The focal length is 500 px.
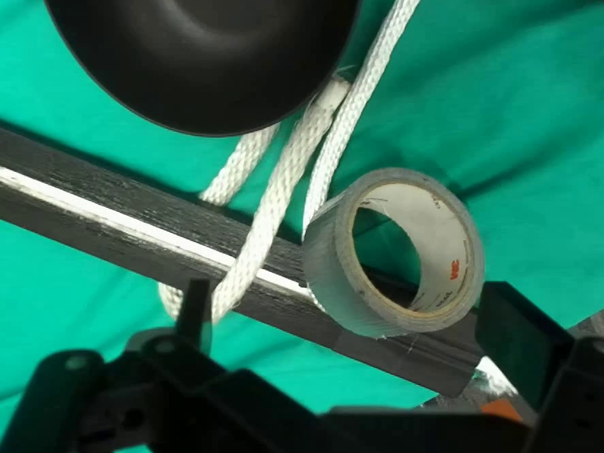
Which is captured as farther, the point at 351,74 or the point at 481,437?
the point at 351,74

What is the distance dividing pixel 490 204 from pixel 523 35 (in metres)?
0.107

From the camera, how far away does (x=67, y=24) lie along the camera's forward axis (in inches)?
10.80

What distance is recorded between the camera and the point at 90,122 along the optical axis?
0.345 metres

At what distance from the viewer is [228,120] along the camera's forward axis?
0.292 metres

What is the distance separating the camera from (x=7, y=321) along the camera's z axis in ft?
1.341

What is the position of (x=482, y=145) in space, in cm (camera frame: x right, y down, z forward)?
(11.6, -5.2, 33.7)

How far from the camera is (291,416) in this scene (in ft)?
0.281

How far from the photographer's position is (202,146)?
0.348 meters

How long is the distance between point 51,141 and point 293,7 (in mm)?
197

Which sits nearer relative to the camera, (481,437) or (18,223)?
(481,437)

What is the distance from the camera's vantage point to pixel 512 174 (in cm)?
34.3

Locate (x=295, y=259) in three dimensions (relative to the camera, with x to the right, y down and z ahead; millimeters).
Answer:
(-5, 23, 350)

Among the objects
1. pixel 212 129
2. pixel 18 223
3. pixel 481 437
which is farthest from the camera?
pixel 18 223

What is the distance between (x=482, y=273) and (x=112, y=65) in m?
0.254

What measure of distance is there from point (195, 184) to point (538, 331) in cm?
26.9

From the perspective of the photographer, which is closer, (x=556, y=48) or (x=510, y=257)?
(x=556, y=48)

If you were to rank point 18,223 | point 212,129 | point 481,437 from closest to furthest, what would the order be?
point 481,437 < point 212,129 < point 18,223

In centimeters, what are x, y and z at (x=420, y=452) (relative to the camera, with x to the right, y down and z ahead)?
(2.0, 3.9, 8.7)

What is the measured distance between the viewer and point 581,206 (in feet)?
1.148

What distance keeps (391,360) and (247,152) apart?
18.4 cm

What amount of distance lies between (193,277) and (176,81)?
0.136 metres

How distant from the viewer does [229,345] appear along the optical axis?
392mm
